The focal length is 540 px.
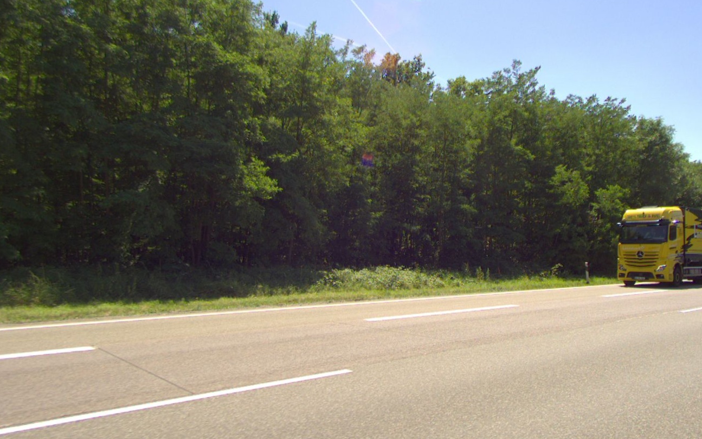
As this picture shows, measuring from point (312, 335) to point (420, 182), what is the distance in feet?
82.5

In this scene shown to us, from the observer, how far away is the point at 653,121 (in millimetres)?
45926

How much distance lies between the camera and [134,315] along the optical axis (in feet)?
41.5

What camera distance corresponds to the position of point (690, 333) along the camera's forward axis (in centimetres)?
992

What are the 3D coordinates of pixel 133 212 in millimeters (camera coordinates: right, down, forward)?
(-7701, -222, 19131)

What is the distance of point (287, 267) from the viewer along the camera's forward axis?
23.7 m

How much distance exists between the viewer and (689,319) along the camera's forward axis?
11.8 meters

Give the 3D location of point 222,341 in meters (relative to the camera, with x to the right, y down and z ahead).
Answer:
(-2.15, 1.96, 8.92)

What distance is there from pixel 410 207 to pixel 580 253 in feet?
37.7

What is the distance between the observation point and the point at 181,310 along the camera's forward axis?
47.0 feet

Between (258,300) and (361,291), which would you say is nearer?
(258,300)

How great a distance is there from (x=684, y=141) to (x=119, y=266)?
4475 cm

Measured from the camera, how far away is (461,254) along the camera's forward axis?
34.1 m

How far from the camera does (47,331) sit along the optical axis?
1009 cm

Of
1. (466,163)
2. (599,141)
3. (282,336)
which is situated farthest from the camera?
(599,141)

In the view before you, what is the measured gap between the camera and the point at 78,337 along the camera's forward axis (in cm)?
935

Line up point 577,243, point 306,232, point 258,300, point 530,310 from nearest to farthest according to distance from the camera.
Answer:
point 530,310 → point 258,300 → point 306,232 → point 577,243

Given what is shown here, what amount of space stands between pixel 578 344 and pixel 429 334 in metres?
2.50

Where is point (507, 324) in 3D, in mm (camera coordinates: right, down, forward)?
(3241, 2103, 11032)

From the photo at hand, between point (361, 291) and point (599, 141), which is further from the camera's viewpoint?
point (599, 141)

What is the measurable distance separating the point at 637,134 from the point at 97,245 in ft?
144

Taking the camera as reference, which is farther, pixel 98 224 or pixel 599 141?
pixel 599 141

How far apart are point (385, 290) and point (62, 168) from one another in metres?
13.6
